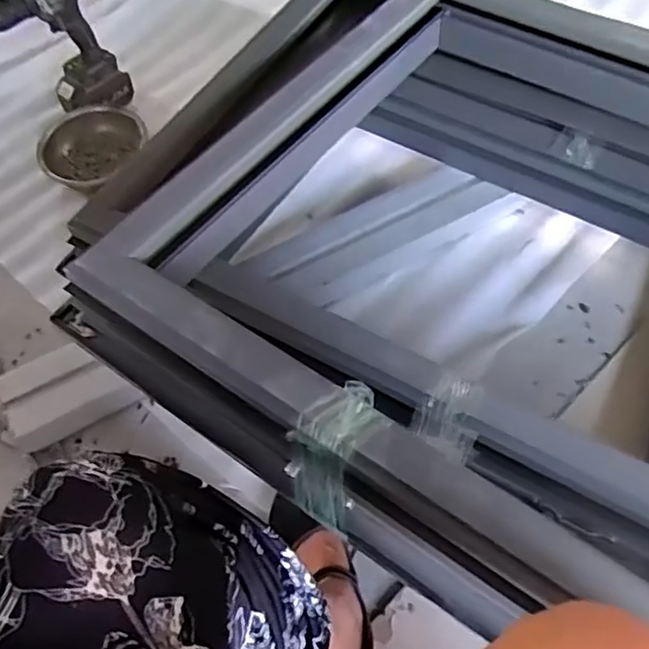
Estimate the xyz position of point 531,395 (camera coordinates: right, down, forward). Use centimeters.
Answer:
(28.5, 9.8, 89.0)

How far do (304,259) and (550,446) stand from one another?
524 mm

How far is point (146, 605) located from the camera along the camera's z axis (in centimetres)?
31.3

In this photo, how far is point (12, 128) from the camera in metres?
1.178

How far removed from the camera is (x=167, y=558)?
1.088ft

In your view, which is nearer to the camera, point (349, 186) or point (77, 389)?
point (77, 389)

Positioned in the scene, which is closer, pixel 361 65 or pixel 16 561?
pixel 16 561

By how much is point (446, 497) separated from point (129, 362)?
270 millimetres

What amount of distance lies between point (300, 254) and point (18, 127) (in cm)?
62.7

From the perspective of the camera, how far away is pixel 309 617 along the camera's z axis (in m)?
0.512

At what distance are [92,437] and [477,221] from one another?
0.651 metres

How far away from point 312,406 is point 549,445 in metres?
0.202

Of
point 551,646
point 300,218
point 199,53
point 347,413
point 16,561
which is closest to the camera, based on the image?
point 551,646

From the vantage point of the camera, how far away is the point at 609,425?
33.75 inches

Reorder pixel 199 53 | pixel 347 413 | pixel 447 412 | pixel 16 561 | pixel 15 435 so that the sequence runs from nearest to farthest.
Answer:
pixel 16 561 < pixel 347 413 < pixel 447 412 < pixel 15 435 < pixel 199 53

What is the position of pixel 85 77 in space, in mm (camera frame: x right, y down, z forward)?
(-407, -421, 1110)

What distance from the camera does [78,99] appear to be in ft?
3.724

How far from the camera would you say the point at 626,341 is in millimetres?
911

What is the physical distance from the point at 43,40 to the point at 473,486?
115.5 centimetres

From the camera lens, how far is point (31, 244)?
1.016 m

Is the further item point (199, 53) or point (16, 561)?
point (199, 53)

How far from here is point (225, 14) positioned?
128.0 centimetres

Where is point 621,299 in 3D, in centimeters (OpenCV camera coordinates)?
(43.6, -3.6, 94.7)
